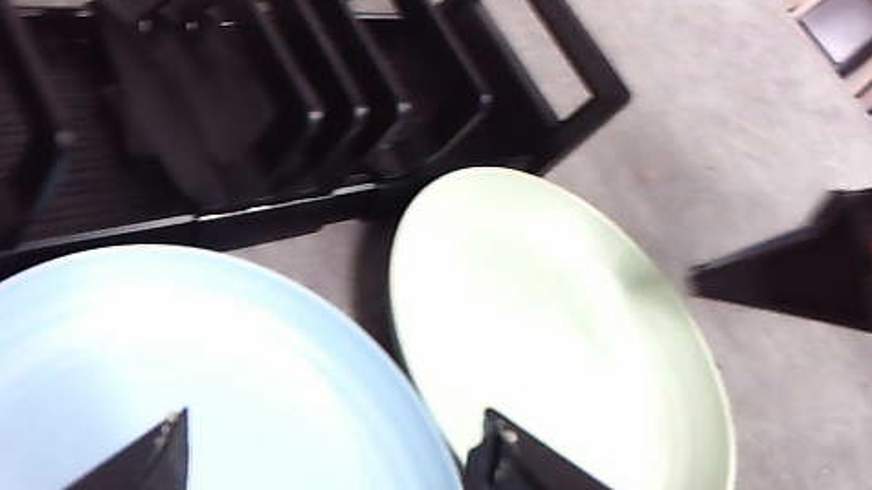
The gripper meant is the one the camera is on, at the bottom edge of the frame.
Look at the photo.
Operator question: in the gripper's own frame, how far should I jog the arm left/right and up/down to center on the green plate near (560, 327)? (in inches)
Right 4.5 in / down 4.2 in
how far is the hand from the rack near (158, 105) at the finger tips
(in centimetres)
Approximately 24.9 cm
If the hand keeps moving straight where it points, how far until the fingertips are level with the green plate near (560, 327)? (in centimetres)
Approximately 28.6 cm
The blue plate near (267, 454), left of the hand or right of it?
Left
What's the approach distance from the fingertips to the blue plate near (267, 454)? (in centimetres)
Approximately 16.0 cm
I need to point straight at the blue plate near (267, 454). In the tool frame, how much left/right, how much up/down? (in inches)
Left 1.0 in / down 4.0 in
